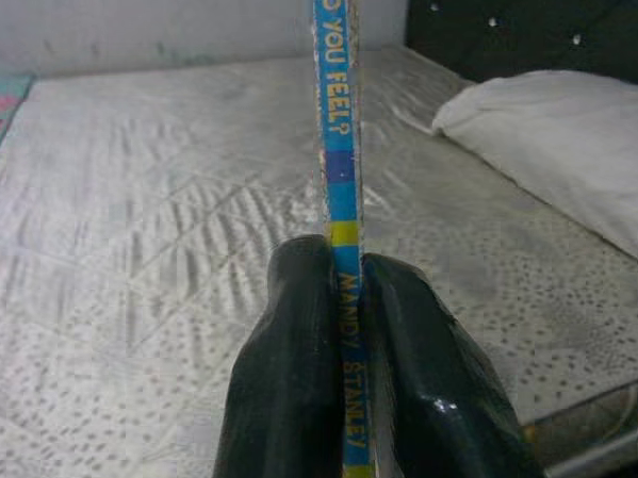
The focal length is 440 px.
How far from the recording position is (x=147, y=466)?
38.7 cm

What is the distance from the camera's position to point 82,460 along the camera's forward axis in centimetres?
39.2

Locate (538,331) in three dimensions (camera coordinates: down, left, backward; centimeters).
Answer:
(11.1, -26.2, -51.6)

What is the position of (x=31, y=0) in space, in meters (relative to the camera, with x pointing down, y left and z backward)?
(-0.629, 0.758, -1.137)

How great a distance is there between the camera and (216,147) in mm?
893

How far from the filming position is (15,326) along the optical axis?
0.512m

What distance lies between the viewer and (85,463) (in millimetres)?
389

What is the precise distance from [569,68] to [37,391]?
1.151 meters

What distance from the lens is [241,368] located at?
0.068 m

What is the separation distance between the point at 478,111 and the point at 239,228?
20.97 inches

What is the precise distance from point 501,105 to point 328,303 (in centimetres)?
86.3

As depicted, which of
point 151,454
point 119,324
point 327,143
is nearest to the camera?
point 327,143

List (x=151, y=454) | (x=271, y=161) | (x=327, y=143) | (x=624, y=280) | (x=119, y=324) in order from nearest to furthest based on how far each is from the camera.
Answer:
(x=327, y=143) < (x=151, y=454) < (x=119, y=324) < (x=624, y=280) < (x=271, y=161)

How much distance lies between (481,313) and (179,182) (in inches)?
21.55

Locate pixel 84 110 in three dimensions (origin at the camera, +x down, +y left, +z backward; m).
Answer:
(-0.313, 0.569, -1.046)

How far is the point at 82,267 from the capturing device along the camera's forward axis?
59.4cm

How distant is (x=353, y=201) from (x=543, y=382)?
18.44 inches

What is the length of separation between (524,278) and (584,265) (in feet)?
0.349

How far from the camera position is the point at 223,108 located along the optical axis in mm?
1071

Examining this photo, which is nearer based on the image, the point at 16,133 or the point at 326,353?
the point at 326,353

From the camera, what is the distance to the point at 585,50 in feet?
3.084

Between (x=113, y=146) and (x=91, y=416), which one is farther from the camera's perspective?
(x=113, y=146)
